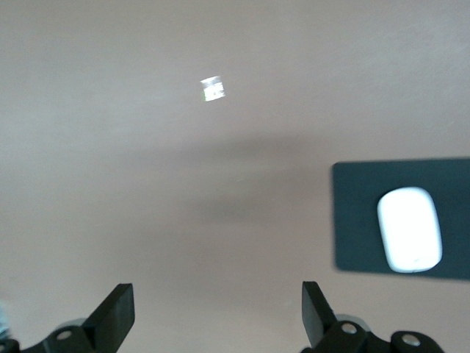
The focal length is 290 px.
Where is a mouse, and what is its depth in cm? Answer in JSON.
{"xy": [410, 229], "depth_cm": 34.3}
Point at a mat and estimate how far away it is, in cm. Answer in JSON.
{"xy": [356, 214], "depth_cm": 38.3}
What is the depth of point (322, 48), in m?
0.343
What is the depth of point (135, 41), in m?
0.419
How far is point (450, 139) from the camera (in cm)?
32.6
